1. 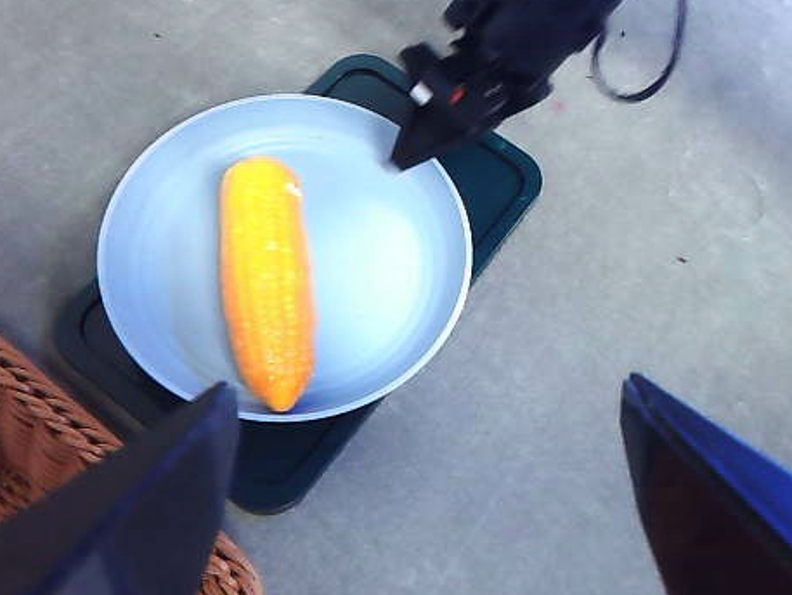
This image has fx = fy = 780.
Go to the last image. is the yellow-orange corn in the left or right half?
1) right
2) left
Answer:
2
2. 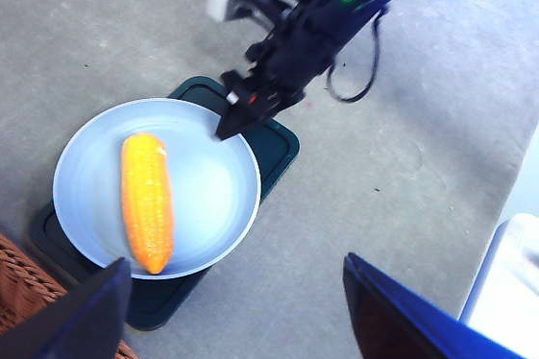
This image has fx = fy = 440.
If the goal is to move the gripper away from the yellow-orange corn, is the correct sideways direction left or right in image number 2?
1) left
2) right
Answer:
2
